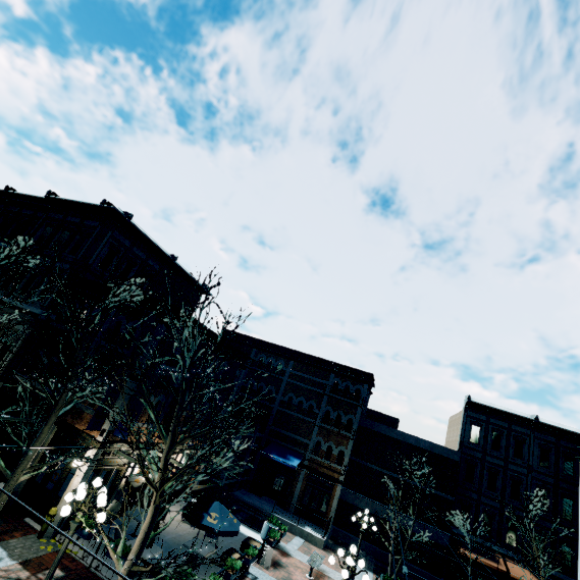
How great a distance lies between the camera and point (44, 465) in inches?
451

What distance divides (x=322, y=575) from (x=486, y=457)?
16583mm

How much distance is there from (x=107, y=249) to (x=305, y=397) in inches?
766

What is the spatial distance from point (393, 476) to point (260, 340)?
16.3m

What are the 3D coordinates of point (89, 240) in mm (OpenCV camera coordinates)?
(-11660, -2868, 19319)

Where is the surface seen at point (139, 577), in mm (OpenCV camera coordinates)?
(-5078, 9756, 11515)

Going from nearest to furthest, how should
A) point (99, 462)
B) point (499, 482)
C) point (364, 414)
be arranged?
1. point (99, 462)
2. point (499, 482)
3. point (364, 414)

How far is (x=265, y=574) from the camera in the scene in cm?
1619

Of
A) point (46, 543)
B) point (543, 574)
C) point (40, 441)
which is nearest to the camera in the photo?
point (40, 441)

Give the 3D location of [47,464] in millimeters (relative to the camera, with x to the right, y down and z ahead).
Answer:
(-8191, 5929, 11506)

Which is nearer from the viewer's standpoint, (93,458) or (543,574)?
(93,458)

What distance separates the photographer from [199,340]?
10296 mm

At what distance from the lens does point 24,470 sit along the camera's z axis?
1118cm

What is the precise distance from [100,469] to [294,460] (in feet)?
50.2

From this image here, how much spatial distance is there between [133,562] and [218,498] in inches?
363

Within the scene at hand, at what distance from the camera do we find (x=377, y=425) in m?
28.6

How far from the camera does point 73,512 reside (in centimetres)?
1398

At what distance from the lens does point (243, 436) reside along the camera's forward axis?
25.0 m

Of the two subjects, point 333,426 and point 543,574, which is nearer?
point 543,574

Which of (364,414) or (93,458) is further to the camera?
(364,414)

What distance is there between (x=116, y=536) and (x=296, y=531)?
46.0 ft

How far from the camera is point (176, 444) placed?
28.5 ft

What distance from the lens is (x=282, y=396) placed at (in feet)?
97.2
